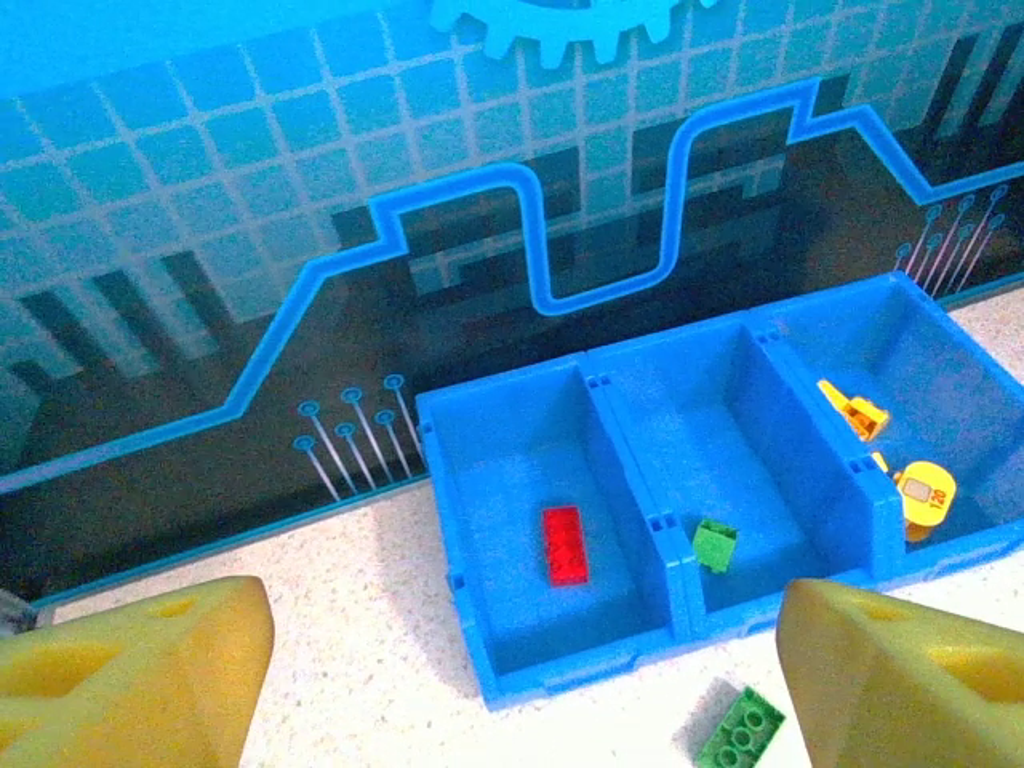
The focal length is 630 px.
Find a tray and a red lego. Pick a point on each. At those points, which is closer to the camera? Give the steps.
Tray: pixel (576, 669), depth ~ 43.2 cm
Red lego: pixel (564, 546), depth ~ 52.9 cm
Compare the depths: 43.2 < 52.9
Closer to the camera: tray
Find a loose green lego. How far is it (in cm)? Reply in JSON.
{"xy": [740, 732], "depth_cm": 43.2}
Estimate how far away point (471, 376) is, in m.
0.557
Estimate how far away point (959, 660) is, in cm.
6.8
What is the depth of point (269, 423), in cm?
52.0
